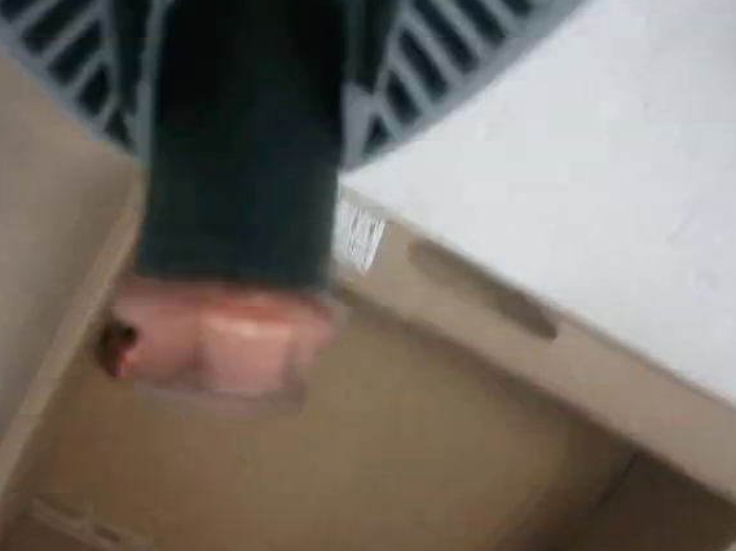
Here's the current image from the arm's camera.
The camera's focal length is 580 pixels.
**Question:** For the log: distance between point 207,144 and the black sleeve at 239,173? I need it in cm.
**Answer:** 0.6

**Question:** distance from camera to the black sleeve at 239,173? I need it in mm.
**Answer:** 79

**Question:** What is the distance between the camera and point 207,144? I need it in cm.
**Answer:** 8.0

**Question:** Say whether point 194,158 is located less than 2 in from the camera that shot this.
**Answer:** no

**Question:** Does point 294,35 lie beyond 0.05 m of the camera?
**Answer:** yes

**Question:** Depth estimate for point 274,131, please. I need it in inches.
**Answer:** 3.2

